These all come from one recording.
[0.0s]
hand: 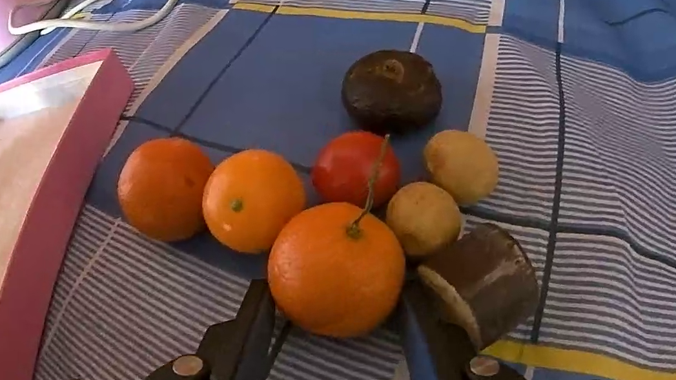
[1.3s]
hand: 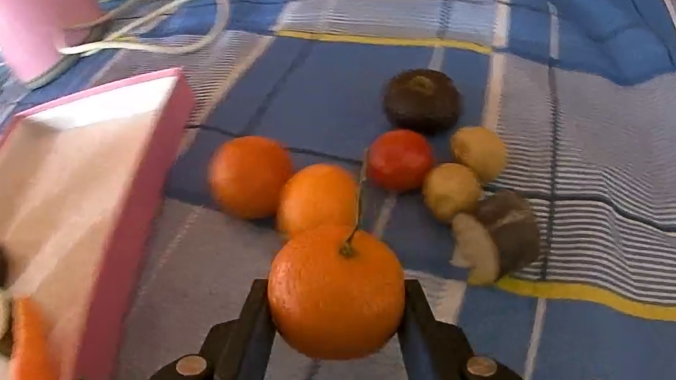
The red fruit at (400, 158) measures 3.2 cm across.
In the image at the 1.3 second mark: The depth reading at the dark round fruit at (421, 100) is 20.0 cm.
